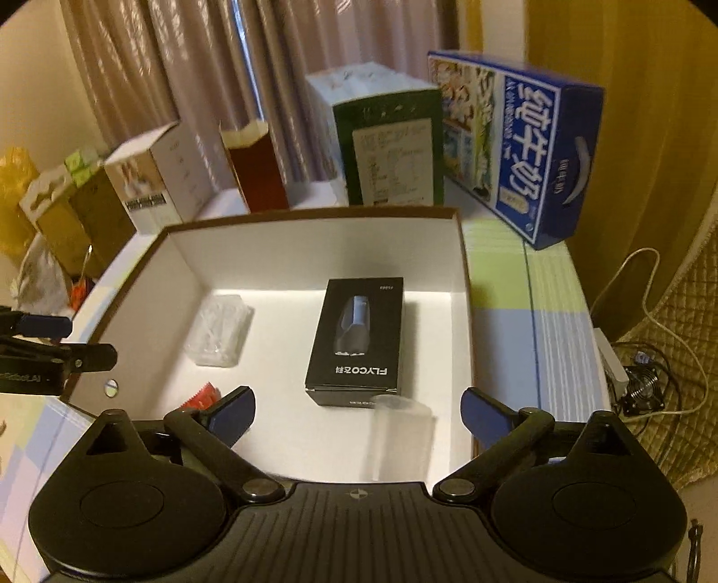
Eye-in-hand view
is the camera less than 700 mm away from point (x=503, y=339)
(Y/N) Answer: Y.
Tell me the distance from the camera to the small fan at (x=642, y=390). Measure in mm. Answer: 509 mm.
So how far away from us is point (x=195, y=267) in this picture? Measure in mm. Answer: 399 mm.
Determine whether point (x=155, y=293) is positioned farther from the camera than the black FLYCO box at (x=357, y=341). (Y/N) Answer: Y.
